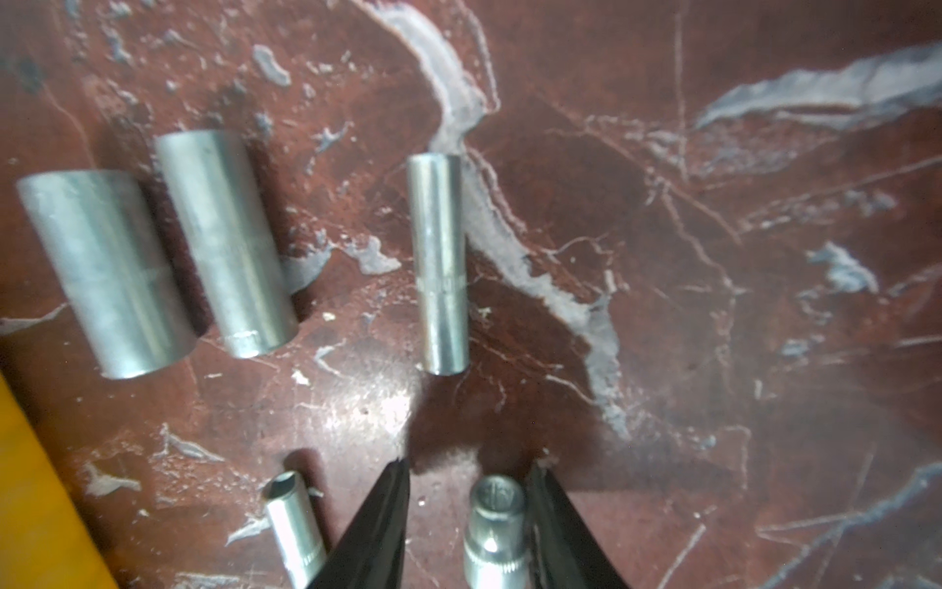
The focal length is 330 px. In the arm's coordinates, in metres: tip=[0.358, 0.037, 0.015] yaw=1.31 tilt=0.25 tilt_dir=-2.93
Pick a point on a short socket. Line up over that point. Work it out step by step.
Short socket: pixel (496, 509)
Going straight down, the gripper lands at: (467, 465)
Offset right in the picture ~ 0.009 m
Offset up in the picture ~ -0.006 m
Picture right, in the arm's axes = (cos(yaw), sin(yaw)) = (cos(1.31), sin(1.31)) = (0.258, 0.966)
Picture up, in the arm's axes = (-sin(yaw), cos(yaw)) = (-0.966, 0.258)
Move = offset right * picture right + offset up * picture up = 0.009 * (0.258, 0.966) + (-0.006) * (-0.966, 0.258) = (0.008, 0.007) m
Target = tip + move = (0.358, 0.037) + (0.008, 0.007) = (0.366, 0.044) m
Distance to move = sqrt(0.008**2 + 0.007**2) = 0.011 m
Lined up to begin with (within 0.02 m)? 0.011 < 0.02, so yes
